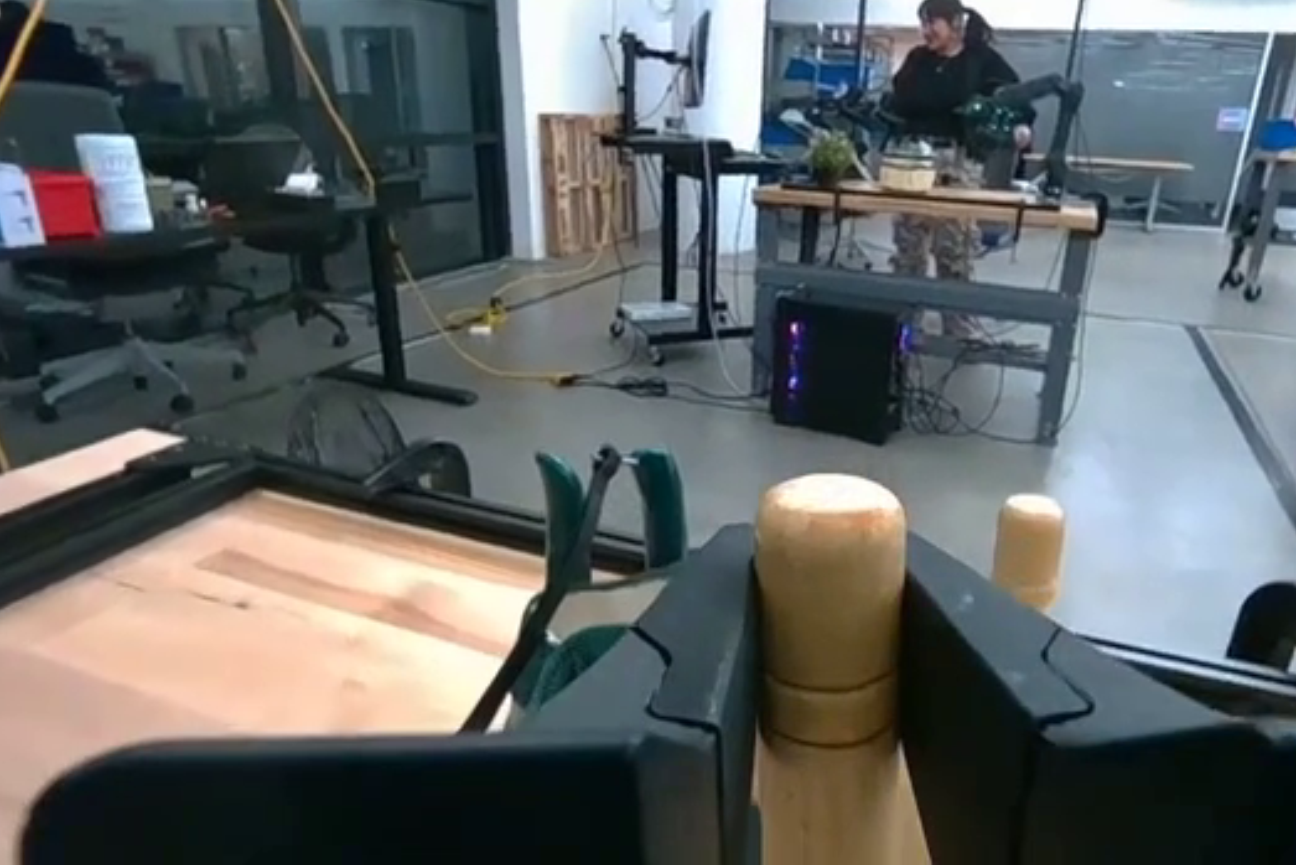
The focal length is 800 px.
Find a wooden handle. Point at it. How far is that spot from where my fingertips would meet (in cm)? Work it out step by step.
Where the fingertips would meet: pixel (832, 554), depth ≈ 10.9 cm
Wooden handle: pixel (1027, 556), depth ≈ 20.2 cm
Forward = object depth - fingertip depth = 20.2 - 10.9 = 9.3 cm
Right of the fingertips ≈ 5.9 cm
Down from the fingertips ≈ 1.7 cm
Distance = sqrt(forward^2 + right^2 + down^2) = sqrt(9.3^2 + 5.9^2 + 1.7^2) = 11.1 cm
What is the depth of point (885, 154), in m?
3.09
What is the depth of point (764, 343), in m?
3.05
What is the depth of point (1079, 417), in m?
3.08
